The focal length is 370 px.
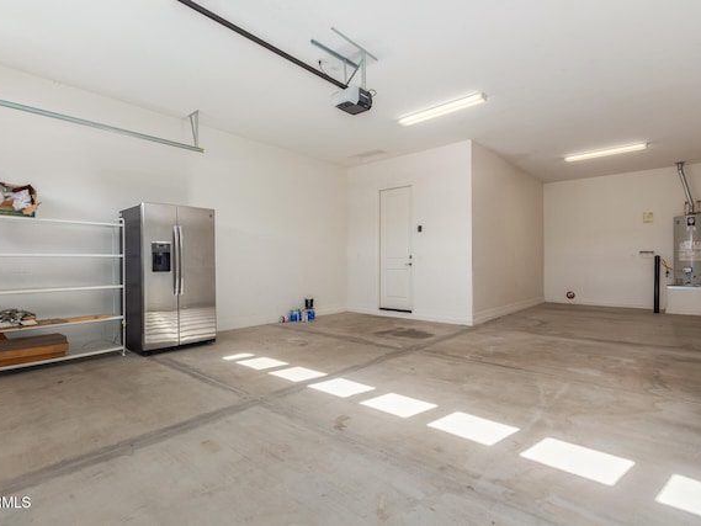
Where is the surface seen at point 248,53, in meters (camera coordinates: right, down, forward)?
(-0.99, -2.02, 3.52)

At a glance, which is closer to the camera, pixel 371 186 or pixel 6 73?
pixel 6 73

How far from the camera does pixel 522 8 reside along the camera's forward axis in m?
2.97

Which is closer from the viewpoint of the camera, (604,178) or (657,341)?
(657,341)

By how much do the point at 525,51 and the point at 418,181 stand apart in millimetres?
3321

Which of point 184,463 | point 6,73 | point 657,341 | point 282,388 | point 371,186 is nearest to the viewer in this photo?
point 184,463

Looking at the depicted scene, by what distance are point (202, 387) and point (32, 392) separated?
138 cm

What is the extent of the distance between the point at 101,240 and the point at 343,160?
176 inches

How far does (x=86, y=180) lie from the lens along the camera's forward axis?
14.0 ft

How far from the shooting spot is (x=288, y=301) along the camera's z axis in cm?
663

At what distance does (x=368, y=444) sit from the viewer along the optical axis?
2209 millimetres

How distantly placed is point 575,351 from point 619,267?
5.50m

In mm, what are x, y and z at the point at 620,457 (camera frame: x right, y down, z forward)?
(1482, 1073, 2089)

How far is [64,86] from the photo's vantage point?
4.11m

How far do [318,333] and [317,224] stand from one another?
8.12 feet

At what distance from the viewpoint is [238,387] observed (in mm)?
3144

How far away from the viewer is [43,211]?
13.1 ft

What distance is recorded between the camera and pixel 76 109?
13.7 feet

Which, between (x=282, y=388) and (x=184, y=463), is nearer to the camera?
(x=184, y=463)

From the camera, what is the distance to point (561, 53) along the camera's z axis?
143 inches

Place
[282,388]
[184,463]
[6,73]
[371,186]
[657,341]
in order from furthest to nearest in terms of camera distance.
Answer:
[371,186] > [657,341] > [6,73] > [282,388] > [184,463]

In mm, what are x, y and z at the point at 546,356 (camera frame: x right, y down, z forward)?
(2189, 1051, 4224)

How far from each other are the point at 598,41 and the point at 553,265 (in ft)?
22.9
